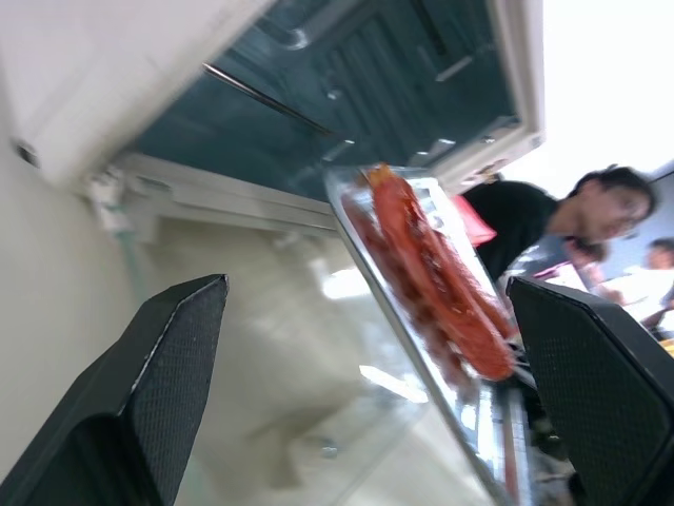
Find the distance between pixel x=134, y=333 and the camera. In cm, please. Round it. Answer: 7 cm
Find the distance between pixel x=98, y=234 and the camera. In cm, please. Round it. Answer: 18 cm
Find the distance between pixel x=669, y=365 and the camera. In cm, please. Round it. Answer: 6 cm
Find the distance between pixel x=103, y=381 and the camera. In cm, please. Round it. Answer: 6 cm
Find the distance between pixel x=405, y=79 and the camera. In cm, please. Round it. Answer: 39 cm
